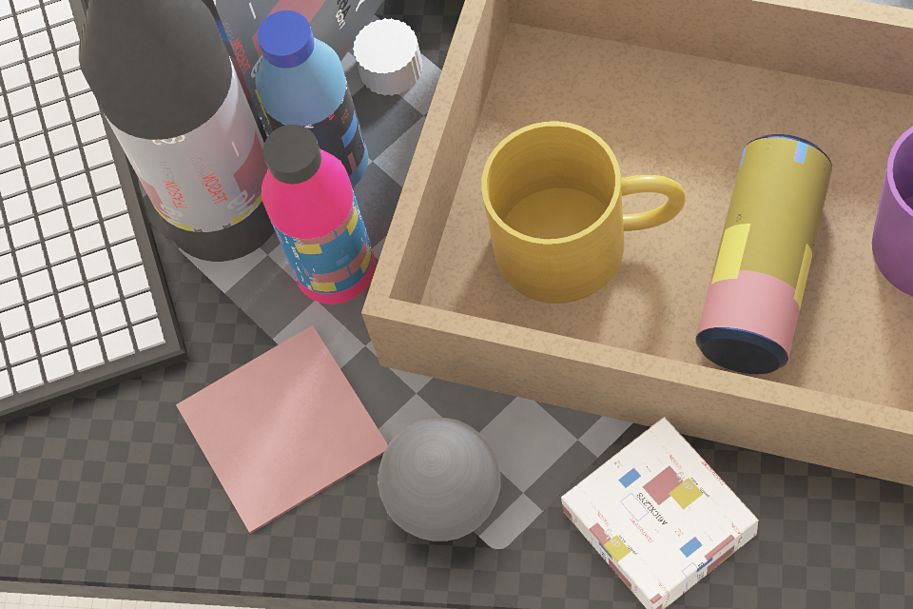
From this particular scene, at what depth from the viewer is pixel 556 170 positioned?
1115mm

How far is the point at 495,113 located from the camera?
3.827ft

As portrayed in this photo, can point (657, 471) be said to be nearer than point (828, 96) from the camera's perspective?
Yes

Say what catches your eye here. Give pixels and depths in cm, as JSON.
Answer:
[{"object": "cap", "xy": [388, 56], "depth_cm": 116.5}, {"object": "can", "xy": [765, 254], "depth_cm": 104.7}]

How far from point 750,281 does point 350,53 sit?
0.319m

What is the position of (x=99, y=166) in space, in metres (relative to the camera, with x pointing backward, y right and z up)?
(-1.168, -0.224, 0.087)

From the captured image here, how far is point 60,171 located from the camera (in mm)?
1167

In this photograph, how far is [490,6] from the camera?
1130mm

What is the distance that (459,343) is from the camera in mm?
1037

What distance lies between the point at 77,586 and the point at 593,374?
32.3cm

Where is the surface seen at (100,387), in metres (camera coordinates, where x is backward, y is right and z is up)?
(-1.114, -0.213, -0.050)

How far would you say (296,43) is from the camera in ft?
3.391

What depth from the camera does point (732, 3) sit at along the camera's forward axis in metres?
1.105

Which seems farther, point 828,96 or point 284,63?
point 828,96

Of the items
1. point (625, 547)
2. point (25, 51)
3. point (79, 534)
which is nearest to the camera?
point (625, 547)

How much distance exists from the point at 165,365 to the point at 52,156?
16.4 centimetres

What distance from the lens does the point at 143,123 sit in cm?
99.6
